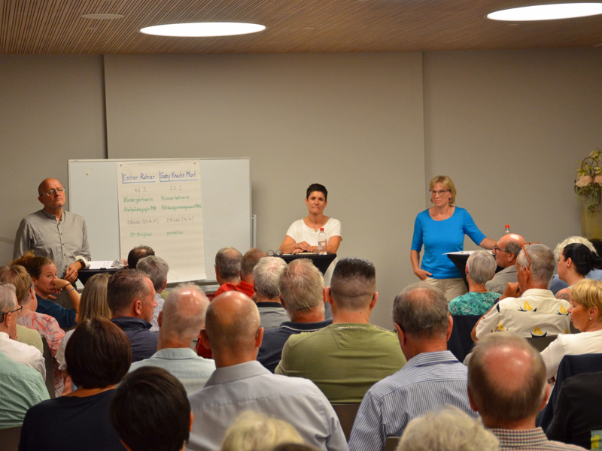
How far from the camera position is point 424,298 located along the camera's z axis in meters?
2.34

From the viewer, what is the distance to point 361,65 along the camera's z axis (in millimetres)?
7239

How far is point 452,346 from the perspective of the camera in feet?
13.6

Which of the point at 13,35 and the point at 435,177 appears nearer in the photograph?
the point at 13,35

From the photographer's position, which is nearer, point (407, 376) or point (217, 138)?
point (407, 376)

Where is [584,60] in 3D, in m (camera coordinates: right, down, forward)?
(2.99, -1.74, 7.55)

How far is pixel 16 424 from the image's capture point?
8.22ft

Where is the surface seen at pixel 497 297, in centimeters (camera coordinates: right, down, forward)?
(113, 41, 410)

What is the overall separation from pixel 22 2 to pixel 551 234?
18.3ft

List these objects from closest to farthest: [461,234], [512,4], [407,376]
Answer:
1. [407,376]
2. [512,4]
3. [461,234]

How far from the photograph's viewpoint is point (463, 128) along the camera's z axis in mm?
7468

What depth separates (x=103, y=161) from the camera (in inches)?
257

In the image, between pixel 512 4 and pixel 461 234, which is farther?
pixel 461 234

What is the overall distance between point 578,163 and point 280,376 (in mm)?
6373

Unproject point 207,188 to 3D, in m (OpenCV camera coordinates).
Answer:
(-0.89, -0.35, 6.75)

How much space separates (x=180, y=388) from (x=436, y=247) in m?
5.23

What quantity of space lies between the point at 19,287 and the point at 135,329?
929mm

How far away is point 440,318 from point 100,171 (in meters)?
4.84

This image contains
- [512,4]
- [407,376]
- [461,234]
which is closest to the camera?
[407,376]

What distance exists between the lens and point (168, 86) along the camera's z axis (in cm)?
690

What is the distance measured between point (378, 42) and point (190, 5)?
2.33m

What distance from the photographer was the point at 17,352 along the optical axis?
2985 mm

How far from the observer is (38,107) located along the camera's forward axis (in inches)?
263
